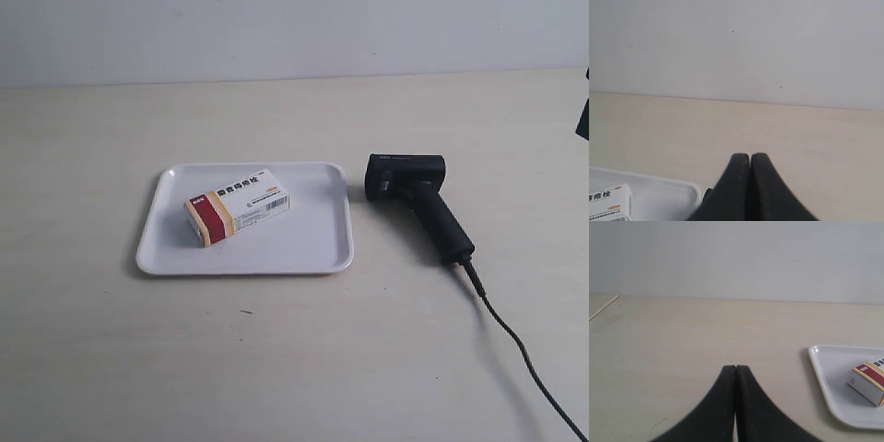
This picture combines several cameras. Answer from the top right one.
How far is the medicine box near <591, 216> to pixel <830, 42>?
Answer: approx. 45.5 cm
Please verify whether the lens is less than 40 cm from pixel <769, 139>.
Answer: no
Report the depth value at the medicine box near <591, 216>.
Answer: approx. 43.9 cm
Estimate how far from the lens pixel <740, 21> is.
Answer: approx. 56.1 cm
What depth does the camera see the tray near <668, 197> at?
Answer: approx. 48.4 cm
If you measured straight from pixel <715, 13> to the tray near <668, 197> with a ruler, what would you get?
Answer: approx. 32.6 cm
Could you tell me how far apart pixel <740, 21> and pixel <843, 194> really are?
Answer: approx. 33.7 cm
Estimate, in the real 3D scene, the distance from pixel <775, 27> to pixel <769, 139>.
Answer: approx. 20.2 cm
